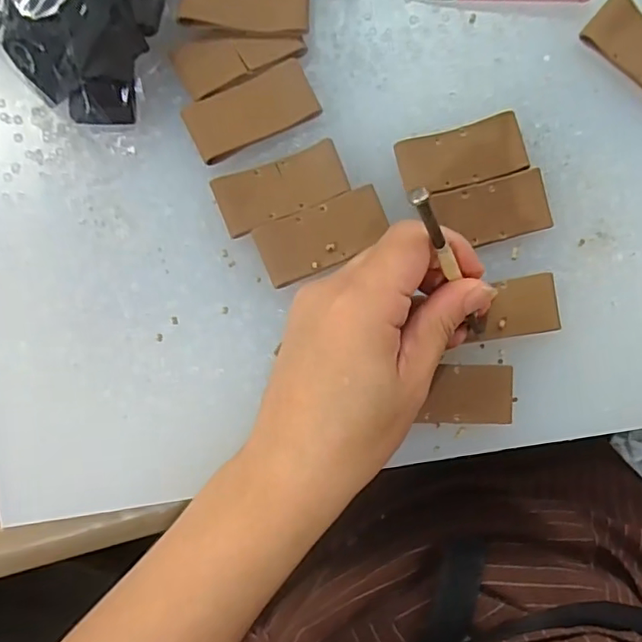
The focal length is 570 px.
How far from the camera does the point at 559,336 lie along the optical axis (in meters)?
0.263

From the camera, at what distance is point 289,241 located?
0.282 m

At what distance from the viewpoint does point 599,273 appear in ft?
0.879

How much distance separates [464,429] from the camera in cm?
26.2

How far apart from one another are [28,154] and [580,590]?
1.243 ft

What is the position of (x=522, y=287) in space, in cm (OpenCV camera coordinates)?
(9.7, -1.6, 26.6)

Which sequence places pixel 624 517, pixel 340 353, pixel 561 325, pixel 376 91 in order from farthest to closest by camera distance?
pixel 624 517, pixel 376 91, pixel 561 325, pixel 340 353

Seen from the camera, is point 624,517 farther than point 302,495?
Yes

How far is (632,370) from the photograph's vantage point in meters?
0.259

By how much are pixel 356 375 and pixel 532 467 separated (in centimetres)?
25.5

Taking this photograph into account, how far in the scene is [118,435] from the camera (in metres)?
0.280

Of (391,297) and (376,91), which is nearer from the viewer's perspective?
(391,297)

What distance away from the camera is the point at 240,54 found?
298 mm

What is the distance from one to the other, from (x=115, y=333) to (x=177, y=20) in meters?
0.147

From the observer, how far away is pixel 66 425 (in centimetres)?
28.3

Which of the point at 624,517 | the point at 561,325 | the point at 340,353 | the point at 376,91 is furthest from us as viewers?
the point at 624,517

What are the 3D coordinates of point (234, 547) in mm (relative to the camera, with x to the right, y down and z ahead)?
(-32, 85, 210)

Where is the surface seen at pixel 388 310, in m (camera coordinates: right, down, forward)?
(0.025, -0.003, 0.204)

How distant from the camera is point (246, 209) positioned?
0.943ft

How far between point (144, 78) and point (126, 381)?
0.140 m

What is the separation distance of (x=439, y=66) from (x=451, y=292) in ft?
0.437

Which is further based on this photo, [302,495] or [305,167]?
[305,167]

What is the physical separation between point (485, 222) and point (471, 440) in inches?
4.13
